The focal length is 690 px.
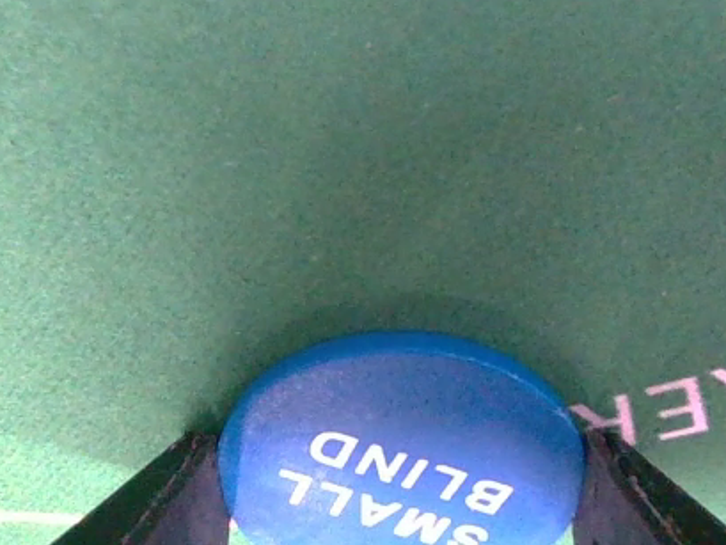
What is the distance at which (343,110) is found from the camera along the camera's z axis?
0.217 ft

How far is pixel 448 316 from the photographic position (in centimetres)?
8.0

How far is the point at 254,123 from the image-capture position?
67 millimetres

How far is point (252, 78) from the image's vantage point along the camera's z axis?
0.212ft

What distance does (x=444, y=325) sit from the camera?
3.20 inches

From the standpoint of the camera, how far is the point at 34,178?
0.237 ft

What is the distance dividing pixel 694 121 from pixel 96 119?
0.191 feet

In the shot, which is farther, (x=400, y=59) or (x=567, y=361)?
(x=567, y=361)

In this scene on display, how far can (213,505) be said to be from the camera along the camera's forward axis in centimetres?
7.8

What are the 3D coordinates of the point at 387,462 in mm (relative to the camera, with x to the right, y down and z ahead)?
(3, 24, 89)

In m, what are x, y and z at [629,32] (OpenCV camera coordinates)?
(0.024, -0.022, 0.060)

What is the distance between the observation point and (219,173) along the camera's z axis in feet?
0.232

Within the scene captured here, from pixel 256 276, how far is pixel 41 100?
0.092ft

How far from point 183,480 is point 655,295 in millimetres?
57

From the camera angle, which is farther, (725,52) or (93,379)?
(93,379)

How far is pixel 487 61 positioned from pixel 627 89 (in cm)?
1.4

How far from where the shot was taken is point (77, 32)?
63 mm

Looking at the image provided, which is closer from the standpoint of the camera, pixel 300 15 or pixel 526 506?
pixel 300 15

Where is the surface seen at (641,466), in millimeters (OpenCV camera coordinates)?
(32, 22, 80)
